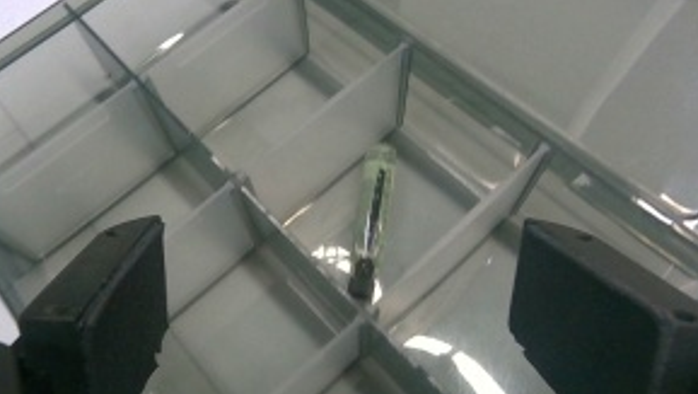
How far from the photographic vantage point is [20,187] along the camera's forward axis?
0.14 m

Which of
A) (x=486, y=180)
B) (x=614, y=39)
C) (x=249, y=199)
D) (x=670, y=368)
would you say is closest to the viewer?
(x=670, y=368)

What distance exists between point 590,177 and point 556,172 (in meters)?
0.01

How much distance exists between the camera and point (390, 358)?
0.14 m

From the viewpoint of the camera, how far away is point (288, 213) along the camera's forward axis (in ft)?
0.56

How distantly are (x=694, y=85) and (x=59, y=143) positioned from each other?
208 mm

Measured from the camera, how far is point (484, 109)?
151 mm

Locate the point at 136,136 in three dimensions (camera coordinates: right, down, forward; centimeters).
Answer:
(-6.9, -2.0, 16.5)

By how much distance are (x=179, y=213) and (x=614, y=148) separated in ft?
0.48

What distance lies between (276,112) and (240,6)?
0.04 metres

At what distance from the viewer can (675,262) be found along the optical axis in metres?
0.14

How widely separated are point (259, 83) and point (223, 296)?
0.08 metres

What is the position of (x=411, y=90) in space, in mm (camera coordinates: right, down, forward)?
(22, -38, 196)

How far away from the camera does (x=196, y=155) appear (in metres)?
0.18

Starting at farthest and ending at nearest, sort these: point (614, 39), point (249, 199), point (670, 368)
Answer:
point (614, 39) → point (249, 199) → point (670, 368)

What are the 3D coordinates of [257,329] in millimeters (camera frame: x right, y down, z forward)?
(-28, 41, 157)

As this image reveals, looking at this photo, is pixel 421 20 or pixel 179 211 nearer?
pixel 179 211

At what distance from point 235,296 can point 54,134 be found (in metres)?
0.10

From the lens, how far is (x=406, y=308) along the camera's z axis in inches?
6.17

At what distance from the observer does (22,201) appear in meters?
0.15

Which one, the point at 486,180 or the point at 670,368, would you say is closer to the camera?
the point at 670,368

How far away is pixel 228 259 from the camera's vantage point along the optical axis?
16.0cm

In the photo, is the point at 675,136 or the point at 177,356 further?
the point at 675,136
